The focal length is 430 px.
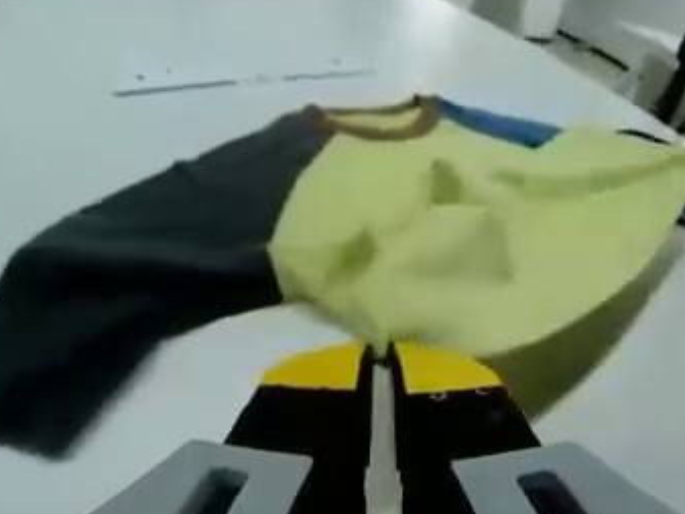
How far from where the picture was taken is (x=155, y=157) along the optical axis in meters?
0.298

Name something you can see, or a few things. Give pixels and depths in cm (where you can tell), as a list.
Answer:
- flat pale strip [242, 76]: 41.0 cm
- shirt [464, 232]

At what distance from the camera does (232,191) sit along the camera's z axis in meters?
0.279

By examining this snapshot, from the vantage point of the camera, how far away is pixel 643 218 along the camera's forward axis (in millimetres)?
259

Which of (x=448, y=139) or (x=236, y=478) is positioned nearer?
(x=236, y=478)

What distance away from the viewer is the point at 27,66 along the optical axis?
36.8 centimetres

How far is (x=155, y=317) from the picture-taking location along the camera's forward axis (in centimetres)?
19.7

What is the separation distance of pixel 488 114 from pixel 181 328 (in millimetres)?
377

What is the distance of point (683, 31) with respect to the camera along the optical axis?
2860 mm

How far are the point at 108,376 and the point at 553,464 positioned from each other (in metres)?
0.183

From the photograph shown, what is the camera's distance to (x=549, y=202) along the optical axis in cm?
27.1

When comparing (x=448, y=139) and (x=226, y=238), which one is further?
(x=448, y=139)

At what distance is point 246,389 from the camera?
0.192 meters

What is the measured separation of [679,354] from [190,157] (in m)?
0.378

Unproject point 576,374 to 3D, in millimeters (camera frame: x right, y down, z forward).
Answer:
(128, 73, 214)

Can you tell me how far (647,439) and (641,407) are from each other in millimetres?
22

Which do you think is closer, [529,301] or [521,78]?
[529,301]

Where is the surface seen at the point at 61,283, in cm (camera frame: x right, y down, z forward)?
(-13.5, 2.0, 17.8)
